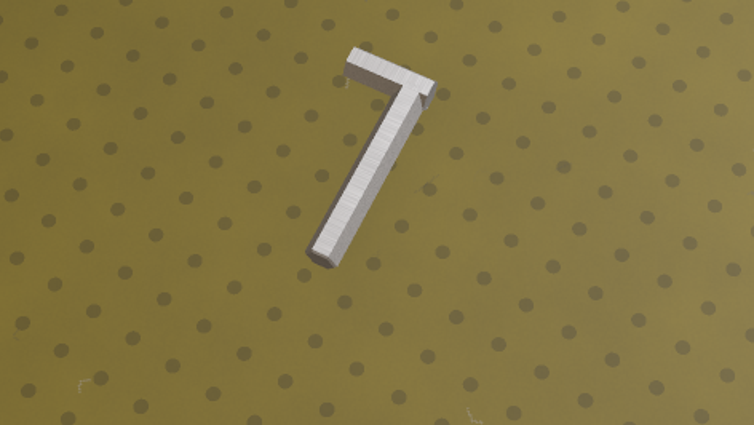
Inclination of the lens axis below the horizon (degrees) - 66°
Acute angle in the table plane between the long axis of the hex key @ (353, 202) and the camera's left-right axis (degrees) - 63°
